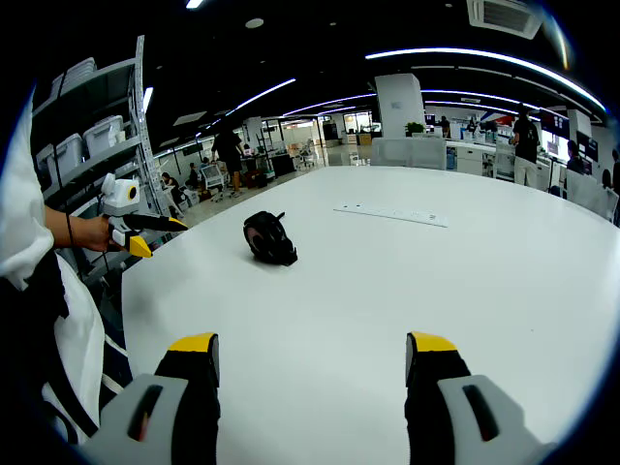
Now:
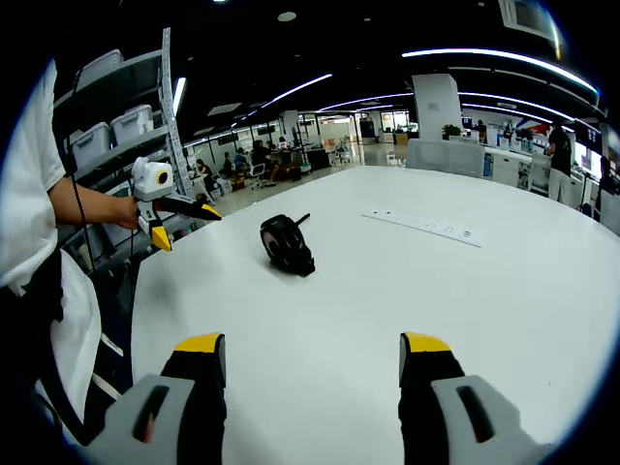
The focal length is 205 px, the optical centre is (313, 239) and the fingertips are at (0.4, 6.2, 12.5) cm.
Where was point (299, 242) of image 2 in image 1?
[281, 234]
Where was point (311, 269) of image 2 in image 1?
[294, 258]
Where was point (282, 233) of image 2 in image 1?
[265, 227]
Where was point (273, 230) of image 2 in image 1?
[257, 224]
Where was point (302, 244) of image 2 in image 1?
[284, 236]
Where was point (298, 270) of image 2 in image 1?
[282, 261]
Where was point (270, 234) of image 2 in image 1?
[254, 229]
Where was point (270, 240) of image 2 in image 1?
[254, 235]
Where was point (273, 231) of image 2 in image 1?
[257, 225]
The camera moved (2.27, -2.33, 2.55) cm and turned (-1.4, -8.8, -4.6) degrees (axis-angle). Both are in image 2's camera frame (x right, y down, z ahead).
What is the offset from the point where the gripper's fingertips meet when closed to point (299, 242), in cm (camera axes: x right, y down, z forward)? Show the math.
Match in image 1: (281, 234)
Lens distortion: small
With the camera's turn undone = (281, 234) rotated by (1.4, 8.8, 4.6) degrees = (313, 228)
Disparity in x = 313 - 299 = 14 px
Pixels from centre = 313 - 313 = 0 px
Depth = (focal length * move right - pixels from centre * move ahead) / disparity = (205 * 2.27 - 0 * 2.55) / 14 = (465.35 - 0) / 14 = 465.35 / 14 = 33.2 cm
Right of the camera = (x - centre x) * depth / focal length = (299 - 313) * 33.2 / 205 = -2.3 cm
Down from the camera = (y - centre y) * depth / focal length = (242 - 239) * 33.2 / 205 = 0.5 cm
Offset = (right, down, depth) - fingertips = (-2.3, 0.5, 33.2) - (0.4, 6.2, 12.5) = (-2.7, -5.7, 20.7) cm
Would the fingertips close on that exact spot? no
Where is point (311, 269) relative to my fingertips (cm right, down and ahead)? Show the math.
Match in image 1: (294, 258)
Lens distortion: small
With the camera's turn undone = (294, 258) rotated by (1.4, 8.8, 4.6) degrees = (324, 253)
Disparity in y = 253 - 269 = -16 px
Pixels from centre = 253 - 239 = 14 px
Depth = (focal length * move down - pixels from centre * move ahead) / disparity = (205 * (-2.33) - 14 * 2.55) / (-16) = (-477.65 - 35.7) / (-16) = -513.35 / (-16) = 32.1 cm
Right of the camera = (x - centre x) * depth / focal length = (311 - 313) * 32.1 / 205 = -0.3 cm
Down from the camera = (y - centre y) * depth / focal length = (269 - 239) * 32.1 / 205 = 4.7 cm
Offset = (right, down, depth) - fingertips = (-0.3, 4.7, 32.1) - (0.4, 6.2, 12.5) = (-0.7, -1.5, 19.6) cm
Would the fingertips close on that exact spot? no
